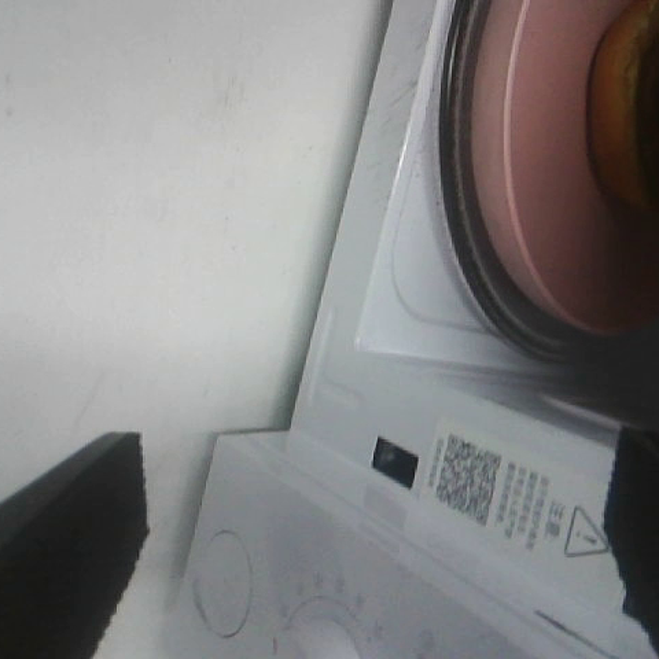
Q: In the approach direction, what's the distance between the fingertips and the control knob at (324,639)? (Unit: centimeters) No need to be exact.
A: Around 6 centimetres to go.
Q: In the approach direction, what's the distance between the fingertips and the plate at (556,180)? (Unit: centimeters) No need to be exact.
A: Around 21 centimetres to go.
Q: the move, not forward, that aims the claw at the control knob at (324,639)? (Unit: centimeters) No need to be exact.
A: 2 centimetres to the left and 10 centimetres down.
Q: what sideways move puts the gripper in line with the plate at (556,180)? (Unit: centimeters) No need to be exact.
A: It's 8 centimetres to the right.
